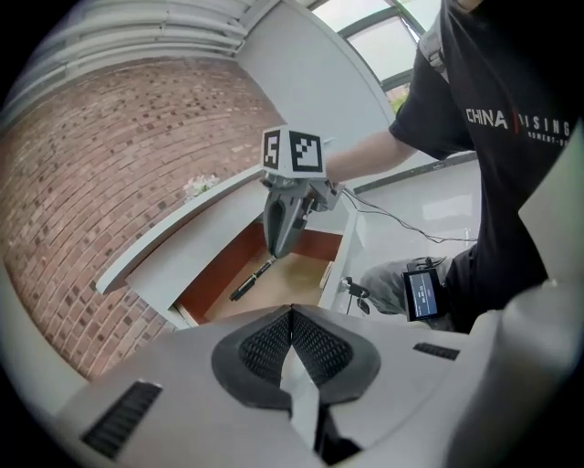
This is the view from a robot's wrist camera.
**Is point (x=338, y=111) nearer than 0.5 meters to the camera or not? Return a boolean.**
false

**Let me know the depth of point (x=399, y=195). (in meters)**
1.184 meters

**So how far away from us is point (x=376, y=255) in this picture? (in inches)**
32.6 inches

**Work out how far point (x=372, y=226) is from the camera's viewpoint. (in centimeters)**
108.0 centimeters

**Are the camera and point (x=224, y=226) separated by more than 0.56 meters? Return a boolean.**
false

